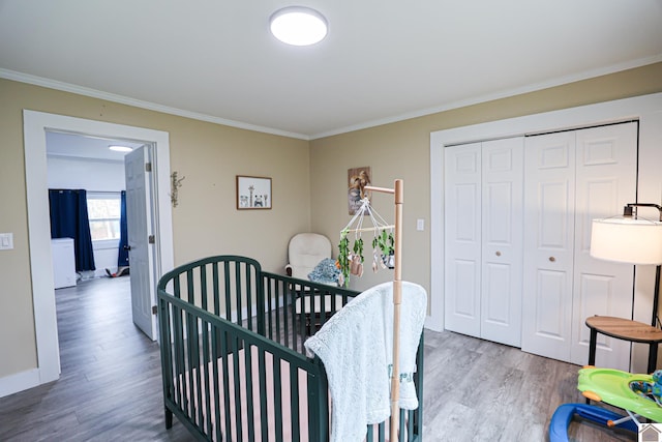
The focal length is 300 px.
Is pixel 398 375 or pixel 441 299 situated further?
pixel 441 299

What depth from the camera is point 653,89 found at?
211 centimetres

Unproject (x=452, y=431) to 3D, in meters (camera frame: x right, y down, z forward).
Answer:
(0.73, 1.26, 1.82)

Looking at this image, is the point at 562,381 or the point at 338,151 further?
the point at 338,151

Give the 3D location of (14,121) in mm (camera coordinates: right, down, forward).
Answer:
(-2326, -731, 2229)

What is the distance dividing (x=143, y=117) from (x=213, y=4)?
5.97 ft

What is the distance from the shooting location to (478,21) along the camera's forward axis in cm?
164

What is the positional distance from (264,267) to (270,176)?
1.19 metres

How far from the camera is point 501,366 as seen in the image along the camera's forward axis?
2514mm

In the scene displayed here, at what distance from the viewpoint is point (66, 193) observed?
225 inches

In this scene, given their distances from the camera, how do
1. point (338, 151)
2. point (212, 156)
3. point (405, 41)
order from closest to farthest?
point (405, 41), point (212, 156), point (338, 151)

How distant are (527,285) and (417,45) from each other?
7.38 ft

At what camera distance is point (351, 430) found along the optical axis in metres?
1.06

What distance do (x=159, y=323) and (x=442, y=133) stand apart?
2902 millimetres

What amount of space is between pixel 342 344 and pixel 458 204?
2492 mm

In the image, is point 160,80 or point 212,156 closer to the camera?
point 160,80

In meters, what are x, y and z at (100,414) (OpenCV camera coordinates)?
(-1.53, 1.29, 2.01)

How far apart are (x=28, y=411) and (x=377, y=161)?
11.9ft

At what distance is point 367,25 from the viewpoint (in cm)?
166

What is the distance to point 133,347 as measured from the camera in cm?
298

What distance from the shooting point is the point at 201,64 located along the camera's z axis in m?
2.10

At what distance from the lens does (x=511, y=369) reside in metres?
2.48

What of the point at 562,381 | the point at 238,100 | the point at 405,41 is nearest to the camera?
the point at 405,41
